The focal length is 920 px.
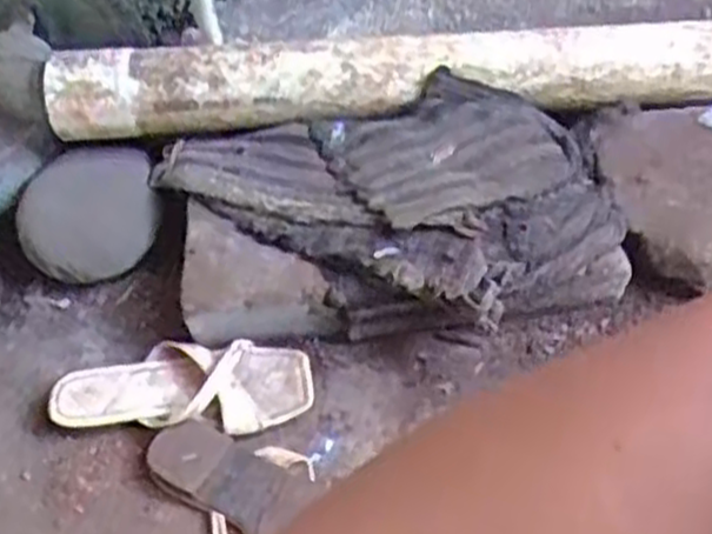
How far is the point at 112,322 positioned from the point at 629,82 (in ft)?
2.00

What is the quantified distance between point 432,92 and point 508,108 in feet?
0.27

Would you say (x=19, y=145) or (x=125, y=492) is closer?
(x=125, y=492)

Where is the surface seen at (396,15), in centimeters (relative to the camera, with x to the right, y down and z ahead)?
(5.0, -31.2, 114.1)

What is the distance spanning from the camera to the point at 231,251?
0.90 meters

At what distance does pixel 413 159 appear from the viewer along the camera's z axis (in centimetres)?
94.2

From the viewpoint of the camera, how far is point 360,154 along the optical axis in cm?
94.5

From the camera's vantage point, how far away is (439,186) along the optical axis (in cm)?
89.6

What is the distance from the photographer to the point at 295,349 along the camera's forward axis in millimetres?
895

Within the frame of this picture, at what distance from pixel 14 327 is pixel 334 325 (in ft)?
1.15

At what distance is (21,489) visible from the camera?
84.7 cm

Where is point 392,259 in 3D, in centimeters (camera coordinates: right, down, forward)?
(3.4, -0.7, 85.1)

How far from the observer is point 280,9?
1107 mm

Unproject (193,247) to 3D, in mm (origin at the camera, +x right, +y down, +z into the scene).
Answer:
(-165, -20, 942)

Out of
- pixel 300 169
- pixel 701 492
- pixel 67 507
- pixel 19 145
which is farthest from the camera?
pixel 19 145

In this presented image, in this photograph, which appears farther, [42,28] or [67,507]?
[42,28]

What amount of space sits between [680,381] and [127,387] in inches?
29.87

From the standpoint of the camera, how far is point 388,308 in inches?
33.82

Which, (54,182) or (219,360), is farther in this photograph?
(54,182)

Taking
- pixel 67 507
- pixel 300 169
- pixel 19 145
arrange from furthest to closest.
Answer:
1. pixel 19 145
2. pixel 300 169
3. pixel 67 507

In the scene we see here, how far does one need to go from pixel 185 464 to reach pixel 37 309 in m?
0.29

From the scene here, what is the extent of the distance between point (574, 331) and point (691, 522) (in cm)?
70.8

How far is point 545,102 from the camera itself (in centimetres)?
99.9
